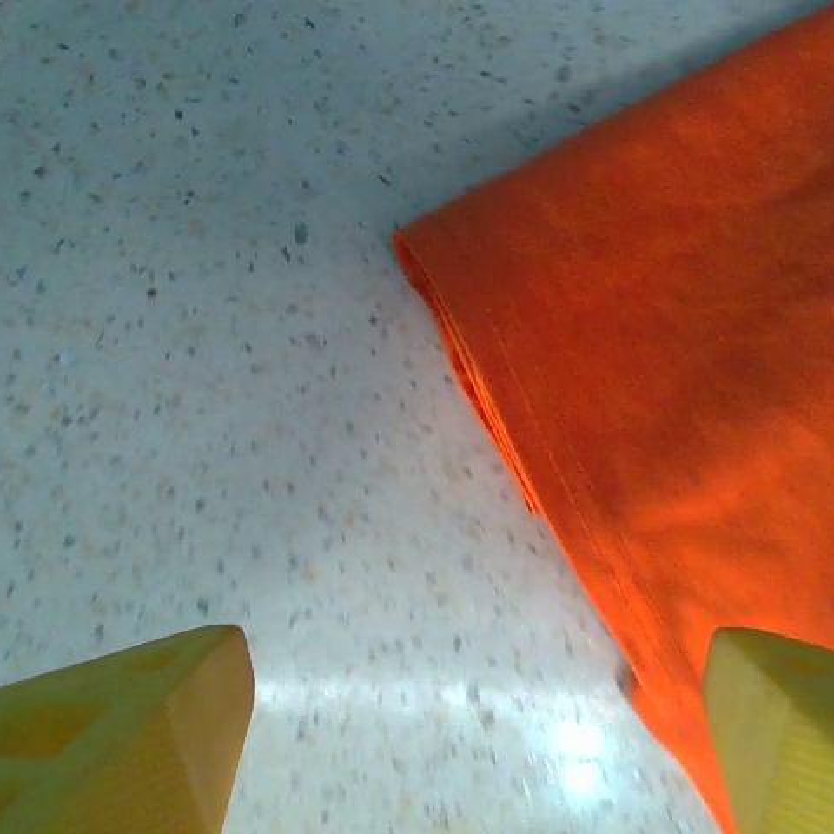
Q1. Across and up/down, how far is the orange cloth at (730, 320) from where the TCP is pointing?
A1. 69 mm to the right, 12 mm up

Q2. How much reach is still needed along the approach axis to get level with the orange cloth?
A2. 111 mm

